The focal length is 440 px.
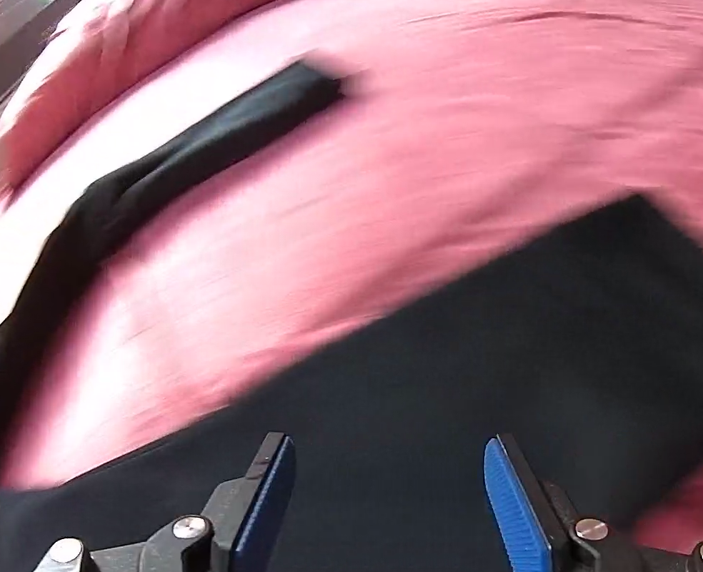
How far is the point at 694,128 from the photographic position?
26.6 cm

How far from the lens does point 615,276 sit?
0.218 m

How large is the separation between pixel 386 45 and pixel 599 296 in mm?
448

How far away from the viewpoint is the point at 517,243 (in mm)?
258

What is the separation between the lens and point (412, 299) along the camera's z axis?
258 millimetres

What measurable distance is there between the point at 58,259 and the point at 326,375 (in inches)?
12.53

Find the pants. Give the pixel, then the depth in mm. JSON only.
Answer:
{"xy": [463, 370], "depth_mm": 219}

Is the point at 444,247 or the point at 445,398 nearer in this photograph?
the point at 445,398

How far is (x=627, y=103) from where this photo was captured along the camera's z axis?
1.004ft

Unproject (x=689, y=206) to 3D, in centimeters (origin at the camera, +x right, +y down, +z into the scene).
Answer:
(22.2, -5.9, 22.7)

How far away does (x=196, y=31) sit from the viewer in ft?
2.960

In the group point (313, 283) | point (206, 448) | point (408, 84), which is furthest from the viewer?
point (408, 84)

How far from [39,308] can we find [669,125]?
595 mm

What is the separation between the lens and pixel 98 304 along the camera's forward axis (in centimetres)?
39.3

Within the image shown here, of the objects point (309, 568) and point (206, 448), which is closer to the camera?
point (309, 568)

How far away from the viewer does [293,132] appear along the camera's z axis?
44.1cm

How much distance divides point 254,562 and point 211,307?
0.880ft

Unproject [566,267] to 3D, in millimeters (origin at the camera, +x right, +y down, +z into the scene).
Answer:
(124, -13, 234)
